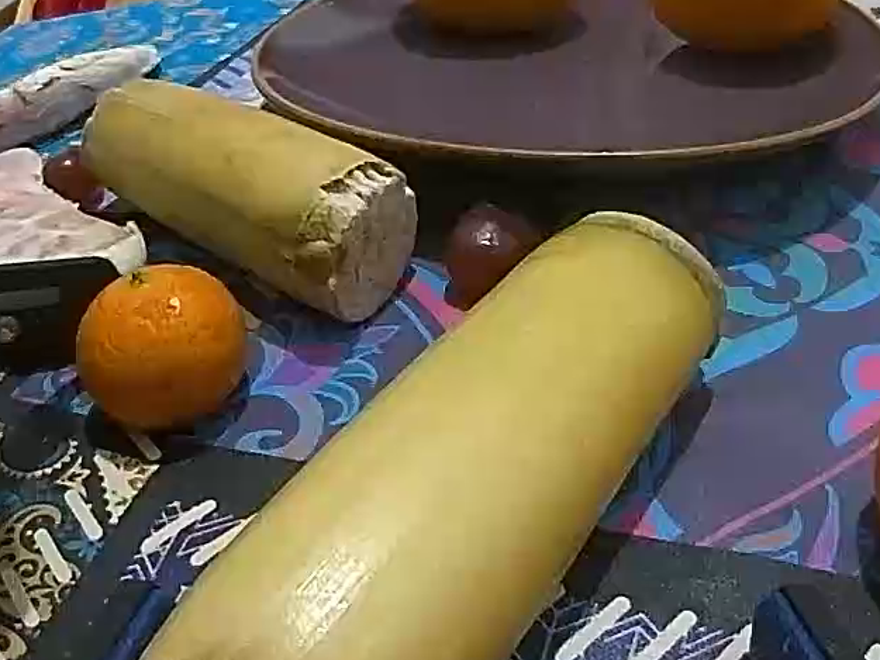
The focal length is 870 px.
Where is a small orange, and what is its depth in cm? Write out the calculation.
Location: (162, 337)
Opposite edges: (160, 265), (160, 428)
Size in the image = 428 - 265 = 163 px
True size ~ 3.0 cm
Distance = focal length * true size / size in the image = 870 * 3.0 / 163 = 16.0 cm
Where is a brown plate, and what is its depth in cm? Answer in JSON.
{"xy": [600, 89], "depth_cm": 24.8}
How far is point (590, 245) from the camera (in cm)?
14.1
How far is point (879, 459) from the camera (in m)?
0.125
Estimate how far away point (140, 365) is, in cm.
14.8
